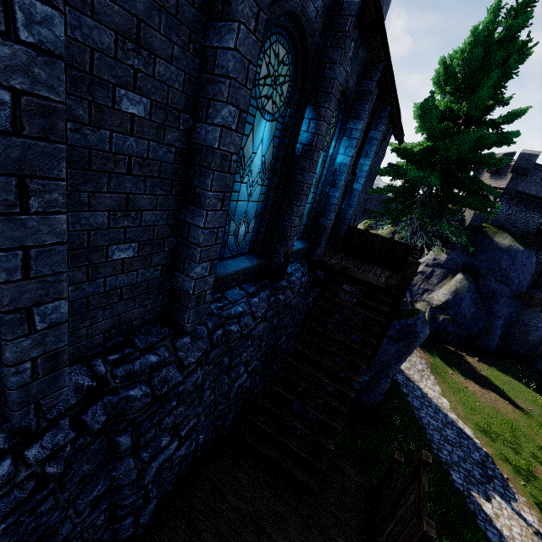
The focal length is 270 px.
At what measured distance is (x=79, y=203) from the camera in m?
2.49

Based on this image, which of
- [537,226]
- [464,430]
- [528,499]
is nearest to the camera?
[528,499]

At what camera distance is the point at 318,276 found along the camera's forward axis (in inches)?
438

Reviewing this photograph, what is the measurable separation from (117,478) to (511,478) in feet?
58.7

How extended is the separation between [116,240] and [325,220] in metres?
6.88

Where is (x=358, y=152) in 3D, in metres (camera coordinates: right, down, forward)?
(3.26, -4.43, 10.09)

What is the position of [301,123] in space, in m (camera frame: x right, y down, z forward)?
(0.63, -3.01, 5.52)

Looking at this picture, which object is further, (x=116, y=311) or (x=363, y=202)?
(x=363, y=202)

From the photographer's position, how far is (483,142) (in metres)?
10.2

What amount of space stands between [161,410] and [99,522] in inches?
60.1

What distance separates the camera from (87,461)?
3.04 meters

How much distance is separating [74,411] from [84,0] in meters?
3.66

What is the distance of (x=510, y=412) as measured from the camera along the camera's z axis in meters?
17.5

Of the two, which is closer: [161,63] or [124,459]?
[161,63]

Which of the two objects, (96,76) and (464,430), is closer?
(96,76)

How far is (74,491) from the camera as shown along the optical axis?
3.01 meters

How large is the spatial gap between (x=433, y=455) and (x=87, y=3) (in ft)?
57.4

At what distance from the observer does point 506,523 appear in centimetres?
1083

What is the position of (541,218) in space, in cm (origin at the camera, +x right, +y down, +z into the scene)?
(2708, -521, 2712)

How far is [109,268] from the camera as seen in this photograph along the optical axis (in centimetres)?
301

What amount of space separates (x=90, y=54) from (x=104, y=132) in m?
0.56

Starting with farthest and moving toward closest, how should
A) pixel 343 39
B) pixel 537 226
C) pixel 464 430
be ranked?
1. pixel 537 226
2. pixel 464 430
3. pixel 343 39

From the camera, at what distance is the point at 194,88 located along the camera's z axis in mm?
3064
